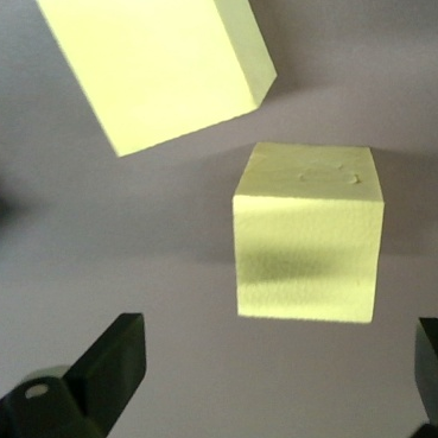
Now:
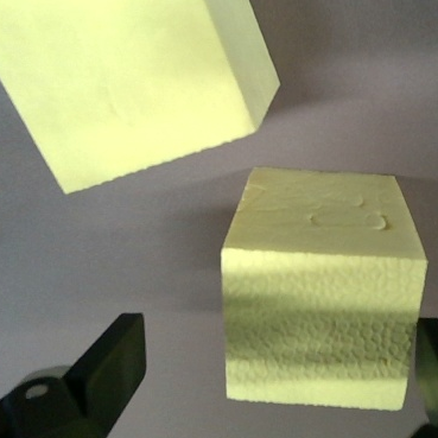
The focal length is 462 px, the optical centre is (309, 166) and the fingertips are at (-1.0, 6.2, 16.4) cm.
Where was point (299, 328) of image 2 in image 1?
[291, 256]
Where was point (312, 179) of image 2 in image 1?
[303, 150]
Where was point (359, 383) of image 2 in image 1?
[338, 301]
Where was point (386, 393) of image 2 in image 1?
[359, 308]
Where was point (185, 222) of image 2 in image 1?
[203, 187]
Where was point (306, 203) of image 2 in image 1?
[297, 166]
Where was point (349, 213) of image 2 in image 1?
[330, 172]
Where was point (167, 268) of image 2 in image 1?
[189, 226]
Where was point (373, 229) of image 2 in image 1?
[347, 183]
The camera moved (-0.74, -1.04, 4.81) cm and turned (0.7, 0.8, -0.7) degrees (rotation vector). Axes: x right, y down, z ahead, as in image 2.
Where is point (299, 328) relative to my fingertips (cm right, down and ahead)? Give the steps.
In image 1: (291, 256)
Lens distortion: small
Without the rotation = (291, 256) rotated by (-0.7, -0.8, 0.7) degrees = (283, 262)
Disparity in y = 262 - 328 = -66 px
Pixels from centre = 262 - 166 = 96 px
Depth = (focal length * move down - pixels from centre * move ahead) / disparity = (462 * (-1.04) - 96 * 4.81) / (-66) = (-480.48 - 461.76) / (-66) = -942.24 / (-66) = 14.3 cm
Right of the camera = (x - centre x) * depth / focal length = (299 - 309) * 14.3 / 462 = -0.3 cm
Down from the camera = (y - centre y) * depth / focal length = (328 - 166) * 14.3 / 462 = 5.0 cm
From the fingertips = (right, down, depth) - fingertips = (-0.3, 5.0, 14.3) - (-1.0, 6.2, 16.4) = (0.7, -1.2, -2.1) cm
Between the fingers? maybe
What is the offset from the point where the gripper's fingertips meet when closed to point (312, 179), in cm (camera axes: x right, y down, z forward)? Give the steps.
In image 1: (303, 150)
Lens distortion: small
Without the rotation = (303, 150) rotated by (-0.7, -0.8, 0.7) degrees = (297, 156)
Disparity in y = 156 - 179 = -23 px
Pixels from centre = 156 - 166 = -10 px
Depth = (focal length * move down - pixels from centre * move ahead) / disparity = (462 * (-1.04) - (-10) * 4.81) / (-23) = (-480.48 - (-48.1)) / (-23) = -432.38 / (-23) = 18.8 cm
Right of the camera = (x - centre x) * depth / focal length = (312 - 309) * 18.8 / 462 = 0.1 cm
Down from the camera = (y - centre y) * depth / focal length = (179 - 166) * 18.8 / 462 = 0.5 cm
From the fingertips = (right, down, depth) - fingertips = (0.1, 0.5, 18.8) - (-1.0, 6.2, 16.4) = (1.1, -5.7, 2.4) cm
Between the fingers? no
